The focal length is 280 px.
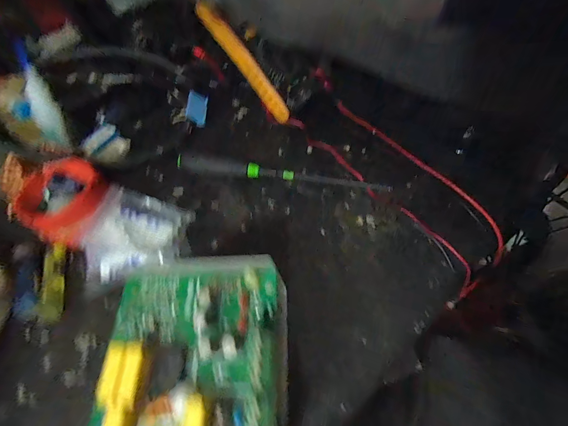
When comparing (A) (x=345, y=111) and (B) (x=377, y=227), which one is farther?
(A) (x=345, y=111)

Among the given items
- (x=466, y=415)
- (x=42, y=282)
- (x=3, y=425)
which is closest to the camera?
(x=3, y=425)

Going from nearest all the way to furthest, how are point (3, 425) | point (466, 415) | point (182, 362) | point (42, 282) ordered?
point (182, 362)
point (3, 425)
point (42, 282)
point (466, 415)

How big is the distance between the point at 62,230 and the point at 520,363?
1.711 feet

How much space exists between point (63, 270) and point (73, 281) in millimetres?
16

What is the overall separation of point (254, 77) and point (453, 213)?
0.27m

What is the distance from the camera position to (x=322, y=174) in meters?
0.32

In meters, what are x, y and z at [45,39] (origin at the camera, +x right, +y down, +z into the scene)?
(-0.354, -0.258, 0.421)

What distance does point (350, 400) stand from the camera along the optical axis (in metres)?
0.21

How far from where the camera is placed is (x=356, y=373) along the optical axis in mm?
221

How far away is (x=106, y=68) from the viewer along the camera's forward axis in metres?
0.38

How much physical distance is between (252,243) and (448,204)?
20.1 cm

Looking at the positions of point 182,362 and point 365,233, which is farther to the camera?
point 365,233

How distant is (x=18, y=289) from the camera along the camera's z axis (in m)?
0.27

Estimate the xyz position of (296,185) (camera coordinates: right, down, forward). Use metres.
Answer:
(0.014, -0.030, 0.314)

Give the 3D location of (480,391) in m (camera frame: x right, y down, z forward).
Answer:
(0.226, 0.206, 0.326)

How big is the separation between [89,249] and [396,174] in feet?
1.07

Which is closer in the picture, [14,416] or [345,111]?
[14,416]

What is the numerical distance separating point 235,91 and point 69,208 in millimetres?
273

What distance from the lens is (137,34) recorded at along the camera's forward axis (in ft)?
1.35

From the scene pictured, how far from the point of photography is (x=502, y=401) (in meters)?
0.32

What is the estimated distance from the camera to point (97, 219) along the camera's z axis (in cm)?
28.9

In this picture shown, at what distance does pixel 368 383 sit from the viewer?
0.22m
